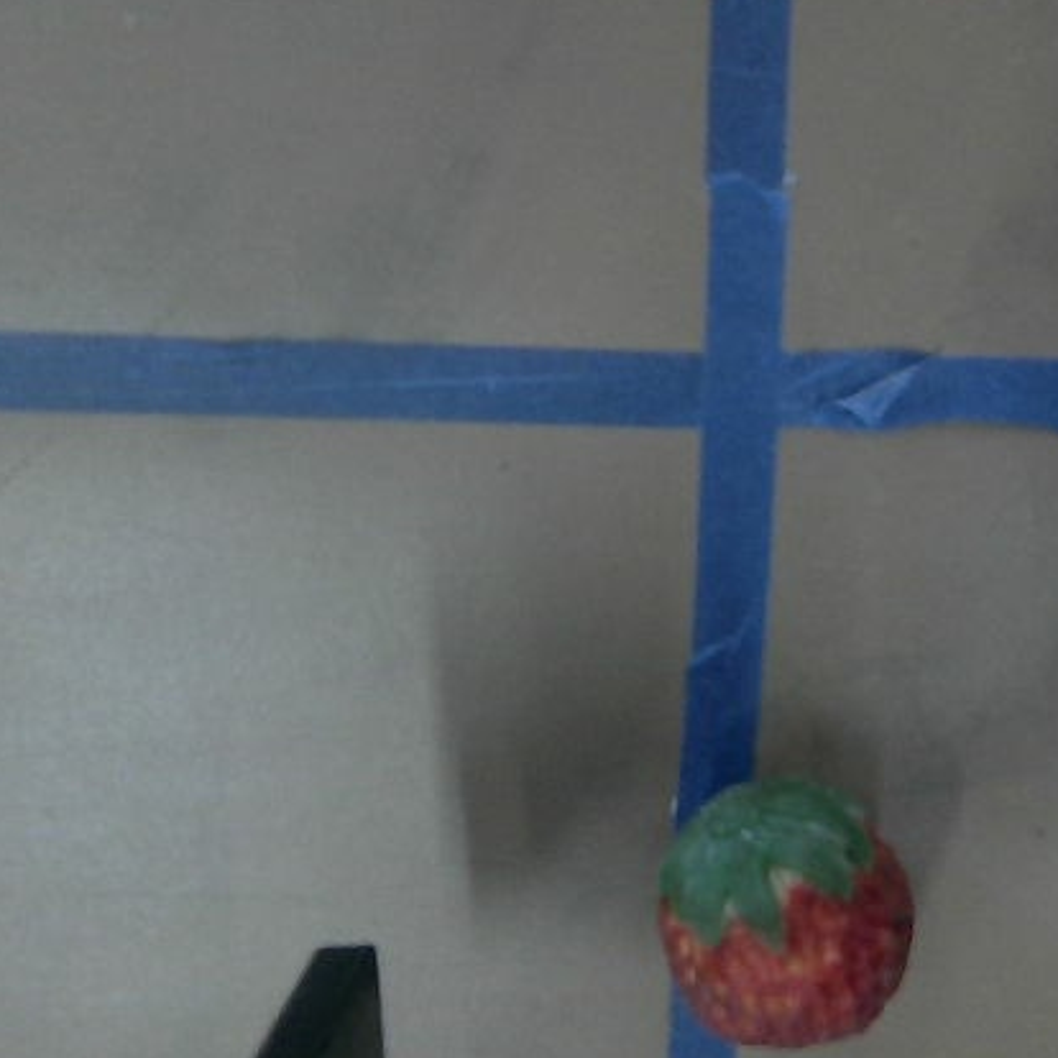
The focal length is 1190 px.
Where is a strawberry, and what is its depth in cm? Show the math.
Location: (783, 888)
Edges: (787, 780), (787, 1046)
Apparent span = 1046 − 780 = 266 px
True span ≈ 3.1 cm
Distance = focal length × true span / apparent span = 1190 × 3.1 / 266 = 13.9 cm
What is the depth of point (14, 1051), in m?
0.167
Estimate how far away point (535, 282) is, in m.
0.150
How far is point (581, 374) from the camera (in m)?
0.153
